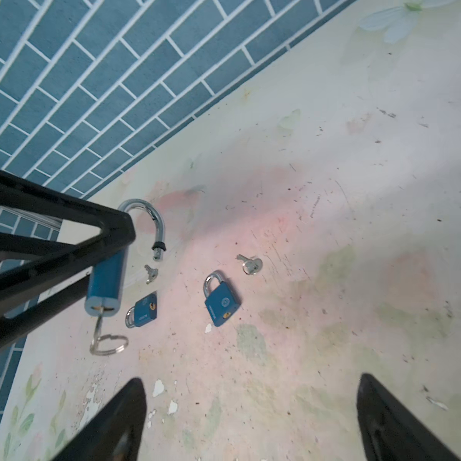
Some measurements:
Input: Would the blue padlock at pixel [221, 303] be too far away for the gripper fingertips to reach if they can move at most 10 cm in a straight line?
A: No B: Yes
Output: B
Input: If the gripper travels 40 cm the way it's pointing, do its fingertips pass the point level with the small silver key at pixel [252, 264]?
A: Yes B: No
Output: A
